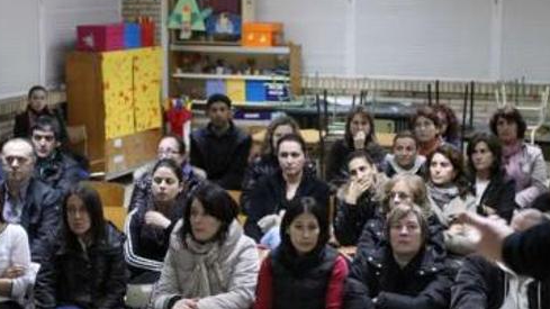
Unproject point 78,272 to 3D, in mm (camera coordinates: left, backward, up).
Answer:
(1004, -6048, -602)

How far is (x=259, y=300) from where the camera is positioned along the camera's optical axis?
5600 millimetres

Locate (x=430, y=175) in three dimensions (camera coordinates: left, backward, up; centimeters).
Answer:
(-99, -756, -14)

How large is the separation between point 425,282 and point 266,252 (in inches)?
55.1

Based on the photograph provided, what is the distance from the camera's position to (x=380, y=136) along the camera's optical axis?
38.2ft

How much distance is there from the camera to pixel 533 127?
40.0ft

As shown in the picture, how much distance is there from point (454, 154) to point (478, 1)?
5.96m

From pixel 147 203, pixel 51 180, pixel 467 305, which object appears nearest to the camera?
pixel 467 305

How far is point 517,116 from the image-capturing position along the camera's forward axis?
28.5ft

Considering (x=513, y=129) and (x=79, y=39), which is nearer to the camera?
(x=513, y=129)

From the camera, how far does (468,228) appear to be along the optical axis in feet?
6.60

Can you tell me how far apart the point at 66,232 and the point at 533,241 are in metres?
4.58

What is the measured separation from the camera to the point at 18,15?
38.8 feet

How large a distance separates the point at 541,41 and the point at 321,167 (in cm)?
313

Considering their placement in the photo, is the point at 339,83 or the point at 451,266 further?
the point at 339,83

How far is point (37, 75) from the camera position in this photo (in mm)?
12190

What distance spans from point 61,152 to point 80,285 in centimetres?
297

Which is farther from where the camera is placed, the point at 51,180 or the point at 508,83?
the point at 508,83

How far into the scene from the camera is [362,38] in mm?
13519

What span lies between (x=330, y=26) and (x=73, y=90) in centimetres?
309

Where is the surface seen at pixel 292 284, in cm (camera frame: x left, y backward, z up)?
(-8, -554, -61)

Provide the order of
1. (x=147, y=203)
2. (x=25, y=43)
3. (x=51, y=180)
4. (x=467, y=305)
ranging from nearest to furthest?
(x=467, y=305), (x=147, y=203), (x=51, y=180), (x=25, y=43)

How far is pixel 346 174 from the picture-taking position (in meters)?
8.64
